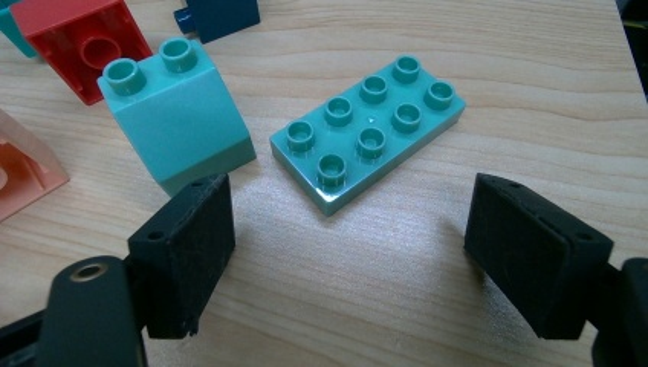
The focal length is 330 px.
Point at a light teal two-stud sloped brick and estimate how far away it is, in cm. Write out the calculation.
Position in the image: (178, 115)
Edges: (128, 137), (226, 88)
Apparent span = sqrt((226 - 128)^2 + (137 - 88)^2) = 110 px
True span ≈ 3.1 cm
Distance from the camera = focal length * true span / apparent span = 330 * 3.1 / 110 = 9.3 cm
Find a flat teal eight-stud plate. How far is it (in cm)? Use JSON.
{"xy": [369, 130], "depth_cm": 10.5}
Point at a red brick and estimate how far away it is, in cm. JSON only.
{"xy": [81, 42], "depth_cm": 11.2}
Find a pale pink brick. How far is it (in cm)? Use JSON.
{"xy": [23, 173], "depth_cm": 10.4}
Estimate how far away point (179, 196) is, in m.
0.075
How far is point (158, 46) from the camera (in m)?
0.143
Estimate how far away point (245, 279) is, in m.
0.097
